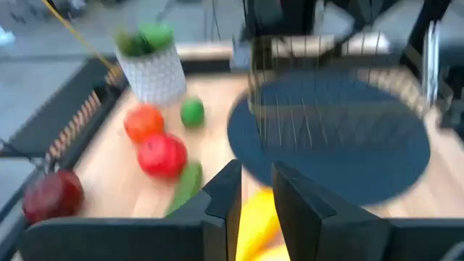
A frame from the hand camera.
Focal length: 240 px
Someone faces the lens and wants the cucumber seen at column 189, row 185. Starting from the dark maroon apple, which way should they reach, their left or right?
Left
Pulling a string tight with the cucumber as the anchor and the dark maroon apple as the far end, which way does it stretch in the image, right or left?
Left
